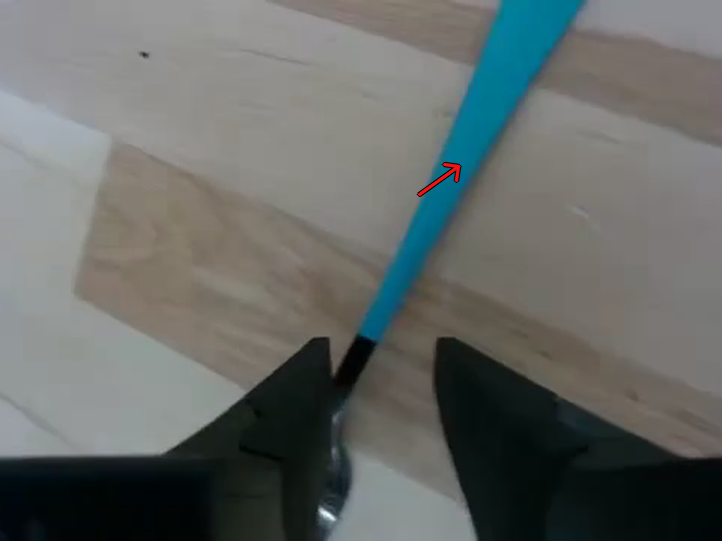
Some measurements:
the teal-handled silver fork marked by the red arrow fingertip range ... 4.6 cm.
